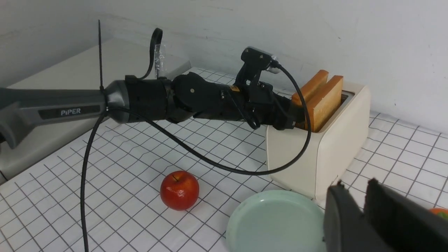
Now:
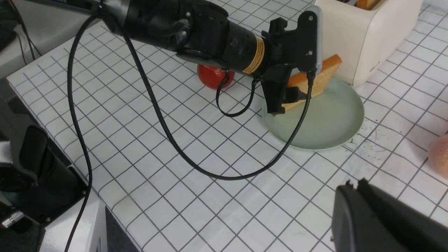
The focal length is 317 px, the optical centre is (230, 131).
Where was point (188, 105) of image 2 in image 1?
[150, 230]
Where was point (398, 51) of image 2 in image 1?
[356, 160]
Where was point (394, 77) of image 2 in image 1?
[356, 187]
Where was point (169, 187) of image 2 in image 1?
out of view
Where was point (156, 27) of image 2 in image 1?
moved
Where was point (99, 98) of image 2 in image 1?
[59, 228]
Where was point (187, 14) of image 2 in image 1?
moved
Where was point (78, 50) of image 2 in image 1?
[43, 174]
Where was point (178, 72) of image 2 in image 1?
[142, 193]
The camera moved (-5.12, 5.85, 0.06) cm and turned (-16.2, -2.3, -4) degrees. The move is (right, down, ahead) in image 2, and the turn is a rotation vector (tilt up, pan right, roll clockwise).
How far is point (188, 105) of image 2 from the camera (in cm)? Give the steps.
Match in image 1: (150, 230)
Lens distortion: small
Corrected for the turn = (150, 230) rotated by (16.2, 2.3, 4) degrees = (163, 132)
Shift in y = 132 - 105 = 27 px
Pixels from centre = 132 - 131 = 1 px
Depth = (focal length * move down - pixels from centre * move ahead) / shift = (317 * 5.85 - 1 * 0.06) / 27 = (1854.45 - 0.06) / 27 = 1854.39 / 27 = 68.7 cm
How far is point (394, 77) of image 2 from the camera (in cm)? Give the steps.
Match in image 1: (356, 187)
Lens distortion: small
Corrected for the turn = (356, 187) rotated by (16.2, 2.3, 4) degrees = (368, 106)
Shift in y = 106 - 77 = 29 px
Pixels from centre = 106 - 131 = -25 px
Depth = (focal length * move down - pixels from centre * move ahead) / shift = (317 * 5.85 - (-25) * 0.06) / 29 = (1854.45 - (-1.5)) / 29 = 1855.95 / 29 = 64.0 cm
